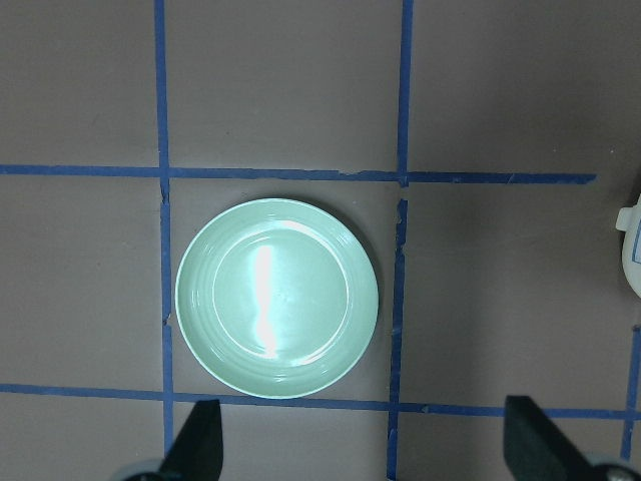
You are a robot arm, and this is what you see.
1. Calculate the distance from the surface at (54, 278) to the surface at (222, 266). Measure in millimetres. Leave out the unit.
186
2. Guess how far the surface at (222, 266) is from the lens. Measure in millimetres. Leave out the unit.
481
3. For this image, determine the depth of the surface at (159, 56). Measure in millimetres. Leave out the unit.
462
